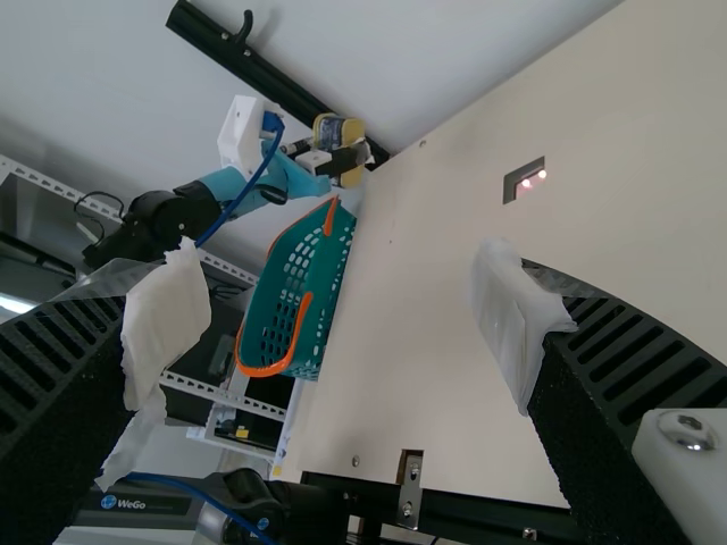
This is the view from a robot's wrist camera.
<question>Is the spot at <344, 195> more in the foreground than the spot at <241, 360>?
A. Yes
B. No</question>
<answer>B</answer>
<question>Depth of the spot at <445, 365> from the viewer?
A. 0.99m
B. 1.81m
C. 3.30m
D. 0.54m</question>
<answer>D</answer>
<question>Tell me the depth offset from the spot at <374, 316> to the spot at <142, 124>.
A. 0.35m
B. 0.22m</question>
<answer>A</answer>
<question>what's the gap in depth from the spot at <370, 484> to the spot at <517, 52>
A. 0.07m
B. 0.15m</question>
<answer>B</answer>
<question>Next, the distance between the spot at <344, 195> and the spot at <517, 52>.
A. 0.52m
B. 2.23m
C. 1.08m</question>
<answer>A</answer>
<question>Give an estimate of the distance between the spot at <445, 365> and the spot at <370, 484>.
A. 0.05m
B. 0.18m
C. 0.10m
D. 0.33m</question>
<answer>B</answer>
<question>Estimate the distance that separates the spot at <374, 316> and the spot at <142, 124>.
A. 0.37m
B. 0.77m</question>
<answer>B</answer>
